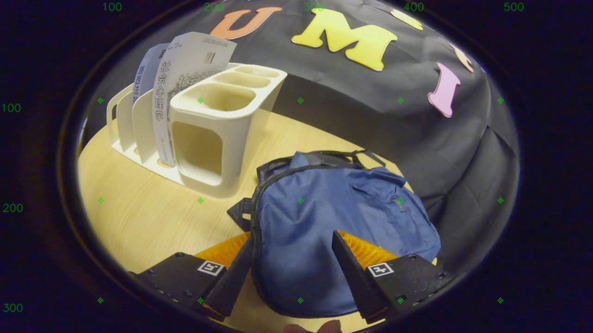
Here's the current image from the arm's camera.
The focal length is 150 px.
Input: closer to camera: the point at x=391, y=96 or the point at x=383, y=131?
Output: The point at x=391, y=96
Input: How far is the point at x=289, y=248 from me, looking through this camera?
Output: Roughly 15.5 centimeters
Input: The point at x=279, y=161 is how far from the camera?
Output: Roughly 27.3 centimeters
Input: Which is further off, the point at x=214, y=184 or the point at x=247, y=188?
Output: The point at x=247, y=188
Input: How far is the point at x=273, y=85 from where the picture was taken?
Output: Roughly 18.4 centimeters
